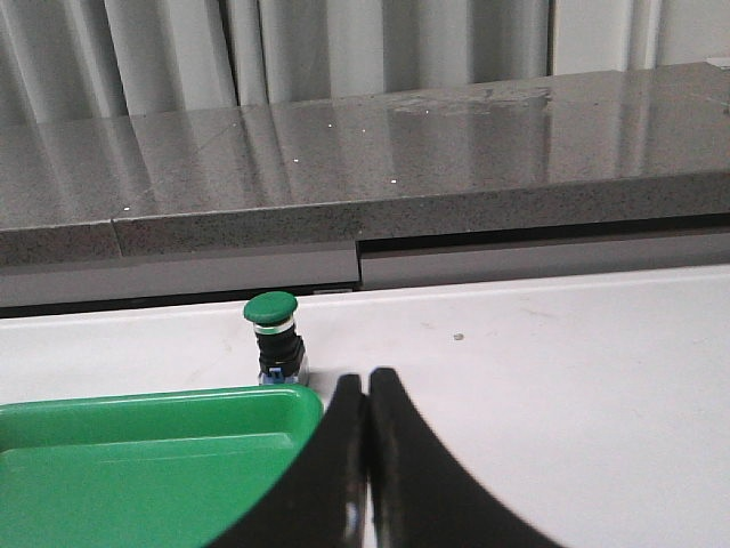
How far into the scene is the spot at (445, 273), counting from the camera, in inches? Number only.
22.1
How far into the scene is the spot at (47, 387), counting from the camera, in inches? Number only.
18.4
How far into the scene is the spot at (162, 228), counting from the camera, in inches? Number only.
21.1
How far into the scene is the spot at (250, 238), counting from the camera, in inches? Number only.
21.2
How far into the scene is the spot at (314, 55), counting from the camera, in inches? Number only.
43.4
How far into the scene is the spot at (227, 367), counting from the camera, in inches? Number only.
18.5
